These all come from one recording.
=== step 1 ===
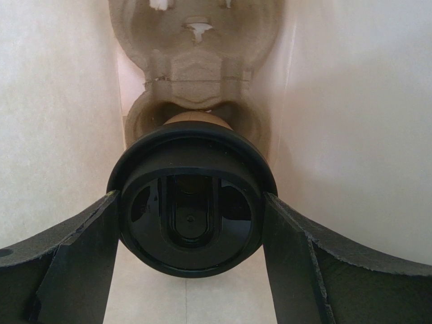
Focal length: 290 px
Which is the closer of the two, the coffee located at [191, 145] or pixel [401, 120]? The coffee located at [191, 145].
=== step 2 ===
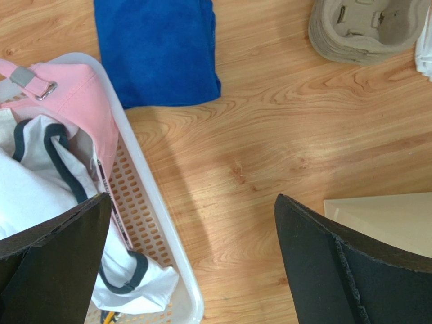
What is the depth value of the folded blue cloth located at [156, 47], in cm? About 39 centimetres.
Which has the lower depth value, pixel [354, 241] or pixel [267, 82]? Pixel [354, 241].
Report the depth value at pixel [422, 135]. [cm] About 42 centimetres.
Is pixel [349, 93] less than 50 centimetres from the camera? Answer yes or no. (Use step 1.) Yes.
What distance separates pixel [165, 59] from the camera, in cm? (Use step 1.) About 20 centimetres.
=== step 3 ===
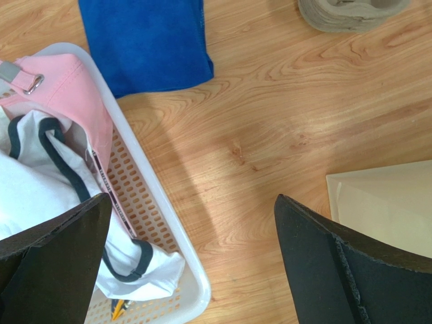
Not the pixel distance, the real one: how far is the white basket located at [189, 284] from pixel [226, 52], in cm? About 31 centimetres.
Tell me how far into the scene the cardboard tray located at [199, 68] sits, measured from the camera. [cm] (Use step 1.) About 20 centimetres.
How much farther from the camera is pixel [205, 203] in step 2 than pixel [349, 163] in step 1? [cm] 20 centimetres.
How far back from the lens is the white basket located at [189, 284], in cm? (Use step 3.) About 36 centimetres.
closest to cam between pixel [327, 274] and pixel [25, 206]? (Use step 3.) Pixel [327, 274].
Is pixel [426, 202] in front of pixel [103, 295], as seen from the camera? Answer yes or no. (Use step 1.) No.
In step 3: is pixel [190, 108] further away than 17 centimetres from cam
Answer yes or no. Yes.
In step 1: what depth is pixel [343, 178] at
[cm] About 23 centimetres.
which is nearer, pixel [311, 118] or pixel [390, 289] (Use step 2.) Pixel [390, 289].
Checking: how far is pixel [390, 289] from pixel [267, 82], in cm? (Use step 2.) About 38 centimetres.
